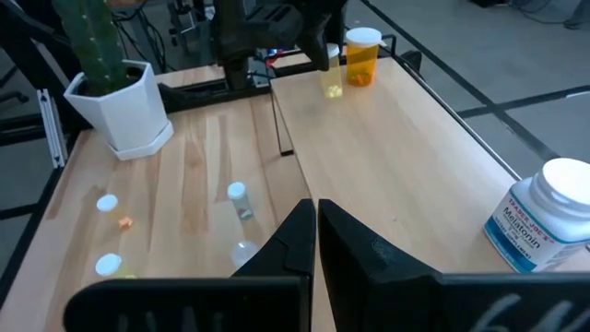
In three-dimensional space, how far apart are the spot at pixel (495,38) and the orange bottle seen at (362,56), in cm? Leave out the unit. 289.8
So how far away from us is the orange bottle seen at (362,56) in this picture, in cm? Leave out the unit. 38.9
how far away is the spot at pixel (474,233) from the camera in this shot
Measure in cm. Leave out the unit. 25.4
